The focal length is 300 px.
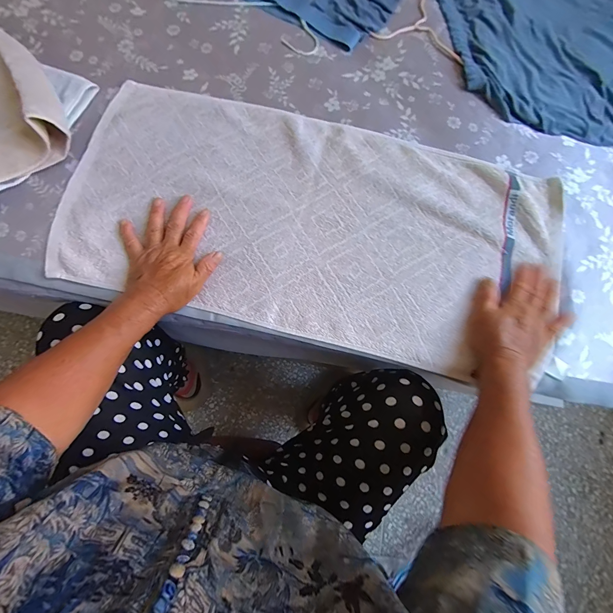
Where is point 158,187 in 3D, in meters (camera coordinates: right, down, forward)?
(-0.211, -0.169, 0.432)

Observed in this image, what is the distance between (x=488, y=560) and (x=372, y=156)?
472 mm

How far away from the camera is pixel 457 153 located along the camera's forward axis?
1.506 feet

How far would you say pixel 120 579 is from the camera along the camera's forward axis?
202 mm

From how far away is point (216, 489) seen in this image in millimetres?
334

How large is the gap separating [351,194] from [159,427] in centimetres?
46.3

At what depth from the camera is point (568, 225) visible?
0.434 metres

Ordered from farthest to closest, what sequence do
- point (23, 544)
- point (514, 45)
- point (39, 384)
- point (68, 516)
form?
point (514, 45) > point (39, 384) > point (68, 516) > point (23, 544)

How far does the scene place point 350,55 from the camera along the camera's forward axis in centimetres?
50.3

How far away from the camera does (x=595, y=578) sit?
2.504 ft

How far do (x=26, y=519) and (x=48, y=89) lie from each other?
0.539 m

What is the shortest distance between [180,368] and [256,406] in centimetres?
28.1

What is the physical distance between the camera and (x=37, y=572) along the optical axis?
0.633ft

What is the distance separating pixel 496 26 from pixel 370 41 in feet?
0.711

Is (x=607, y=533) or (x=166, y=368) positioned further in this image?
(x=607, y=533)

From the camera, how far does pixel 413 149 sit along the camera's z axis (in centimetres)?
45.8

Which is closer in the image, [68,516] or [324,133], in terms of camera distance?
[68,516]

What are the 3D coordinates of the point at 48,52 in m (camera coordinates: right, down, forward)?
(-0.414, -0.407, 0.488)

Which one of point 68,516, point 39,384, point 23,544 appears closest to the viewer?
point 23,544

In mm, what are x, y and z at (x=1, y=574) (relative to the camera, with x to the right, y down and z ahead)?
(-179, 157, 178)

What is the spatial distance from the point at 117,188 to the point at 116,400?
0.297m

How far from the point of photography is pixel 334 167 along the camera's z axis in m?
0.448
